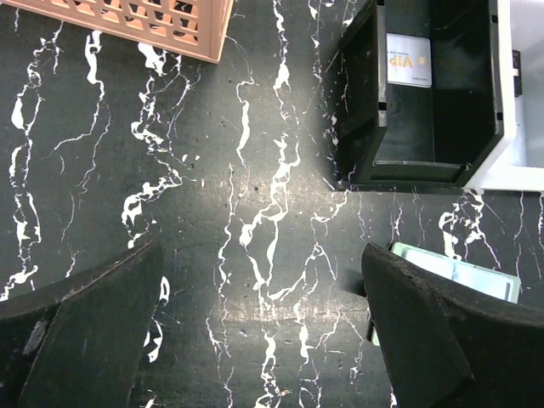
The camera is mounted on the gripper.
Estimate depth: the surface at <40, 222>. Answer in a sentence.
It's 28.4 centimetres away.
distance from camera to the surface at <226, 359>? Answer in a sentence.
It's 30.4 centimetres away.
The surface at <164, 104> farther than the surface at <104, 286> by? Answer in a sentence.
The surface at <164, 104> is farther by 21.5 centimetres.
How much distance separates the camera from the surface at <110, 223>? Answer in a sentence.
That's 29.4 centimetres.
How far is it from the surface at <104, 286> over to the surface at <388, 20>? Tell me briefly.
approx 38.4 centimetres
